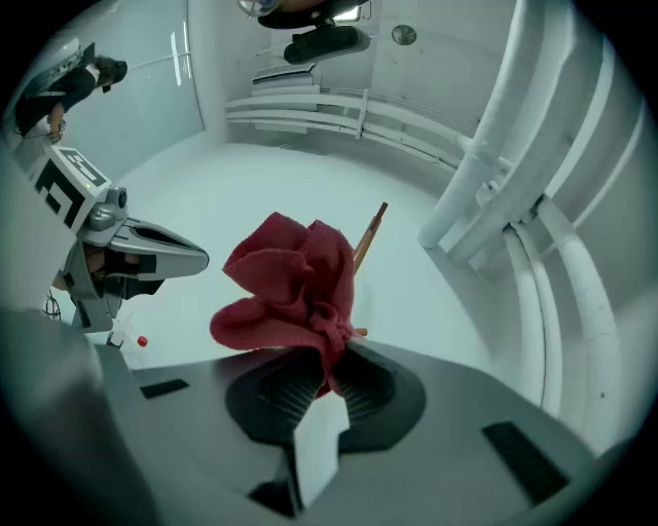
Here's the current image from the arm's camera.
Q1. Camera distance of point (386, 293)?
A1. 59.7 cm

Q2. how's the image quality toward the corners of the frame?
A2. Dark, with heavy fisheye vignetting

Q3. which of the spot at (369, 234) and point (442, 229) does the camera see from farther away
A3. point (442, 229)

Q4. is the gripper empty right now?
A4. No, it's holding a red cloth

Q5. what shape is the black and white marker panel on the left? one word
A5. Square

